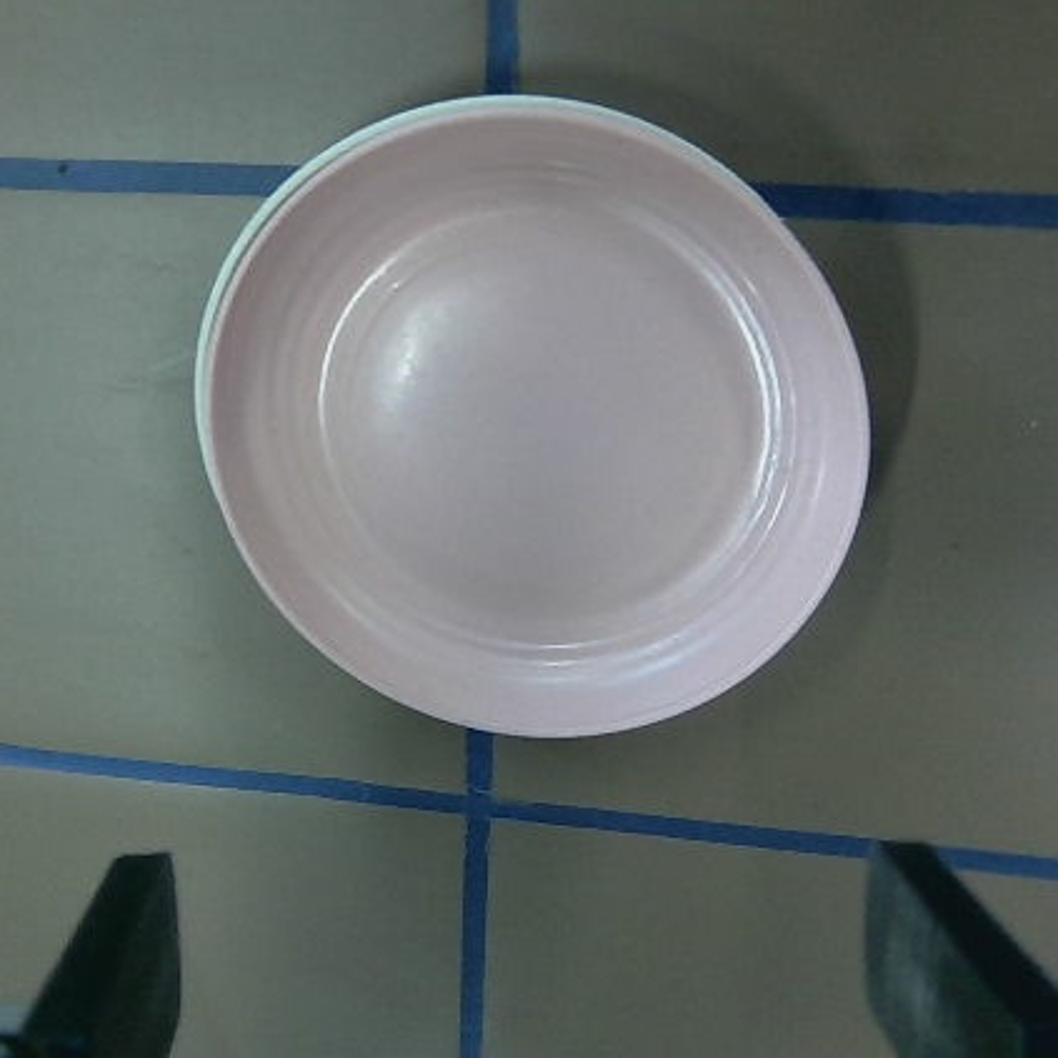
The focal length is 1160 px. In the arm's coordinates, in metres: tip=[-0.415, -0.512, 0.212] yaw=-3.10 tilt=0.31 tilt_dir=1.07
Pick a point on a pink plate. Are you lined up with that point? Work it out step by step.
Pink plate: at (531, 408)
Spot straight below the gripper: (582, 379)
Offset right in the image ≈ -0.015 m
Offset up in the image ≈ -0.010 m
Image right, in the arm's axes = (cos(yaw), sin(yaw)) = (cos(-3.10), sin(-3.10)) = (-0.999, -0.042)
Image up, in the arm's axes = (-sin(yaw), cos(yaw)) = (0.042, -0.999)
Move = offset right * image right + offset up * image up = -0.015 * (-0.999, -0.042) + (-0.010) * (0.042, -0.999) = (0.015, 0.011) m
Goal = tip + move = (-0.415, -0.512) + (0.015, 0.011) = (-0.400, -0.501) m
Distance to move = sqrt(0.015^2 + 0.011^2) = 0.019 m
Lined up (within 0.02 m)? 0.019 < 0.02, so yes
